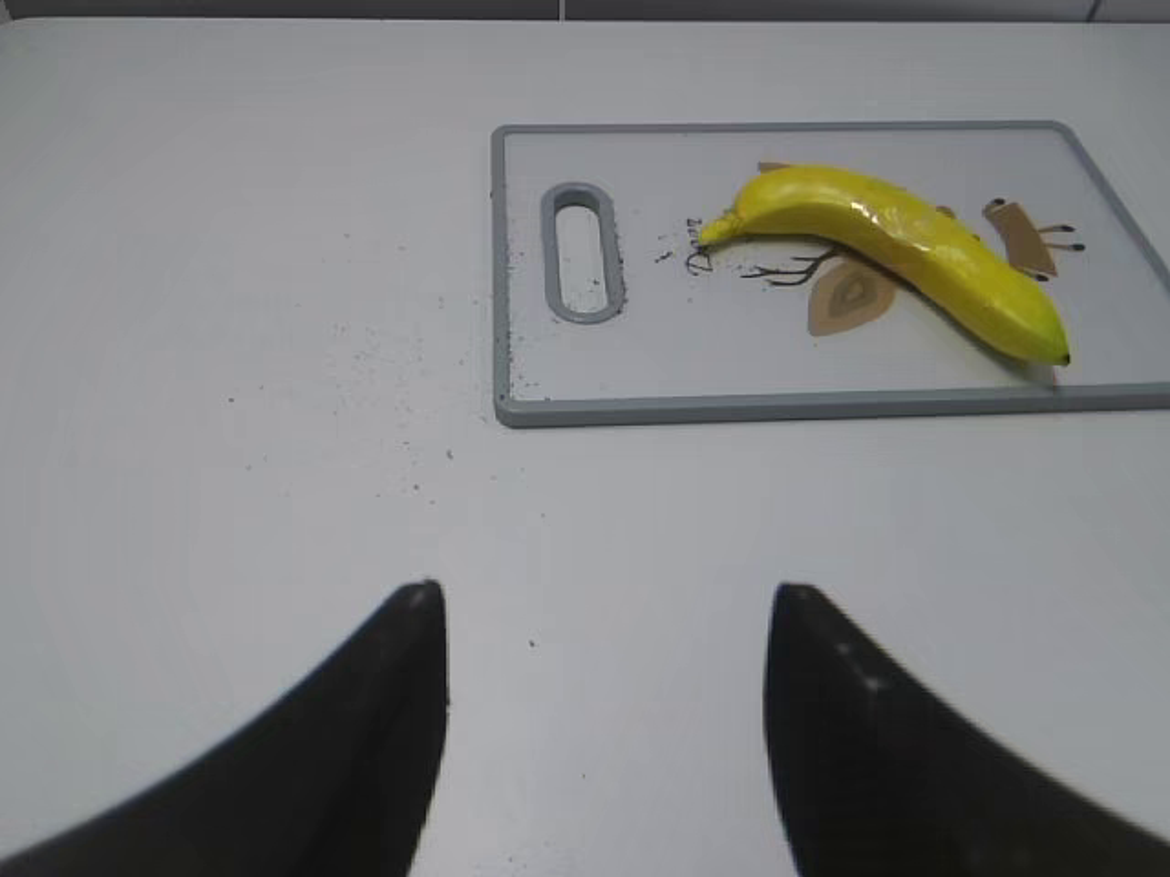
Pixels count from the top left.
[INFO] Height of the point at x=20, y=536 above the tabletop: 0.0 inches.
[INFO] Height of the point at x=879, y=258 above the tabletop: 0.6 inches.
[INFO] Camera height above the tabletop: 13.1 inches.
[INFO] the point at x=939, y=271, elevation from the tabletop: 1.1 inches.
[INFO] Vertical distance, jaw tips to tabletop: 8.6 inches.
